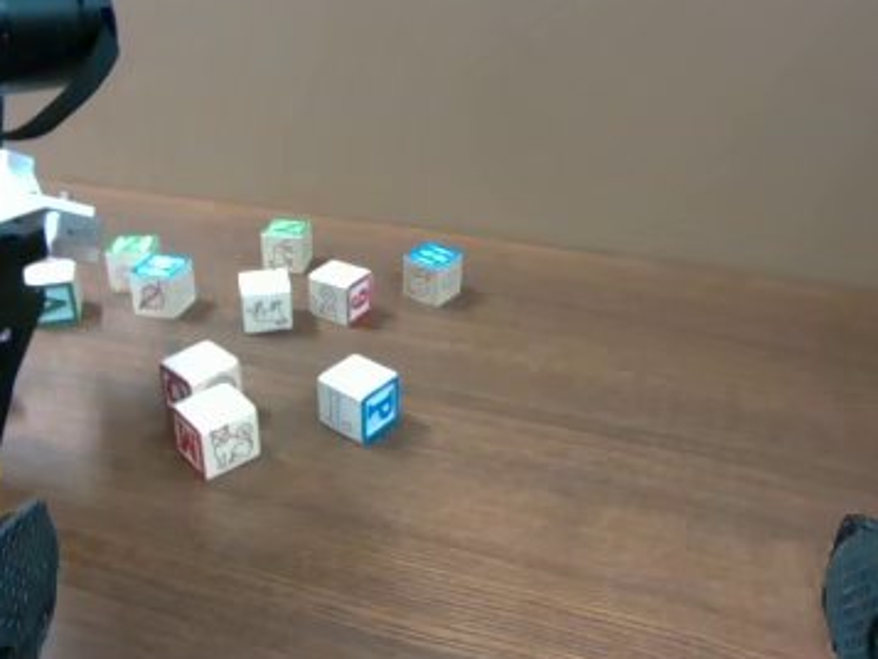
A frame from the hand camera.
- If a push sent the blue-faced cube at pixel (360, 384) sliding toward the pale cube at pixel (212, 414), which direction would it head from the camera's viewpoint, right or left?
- Left
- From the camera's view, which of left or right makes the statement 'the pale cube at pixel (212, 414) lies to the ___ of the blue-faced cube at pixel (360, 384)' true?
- Left
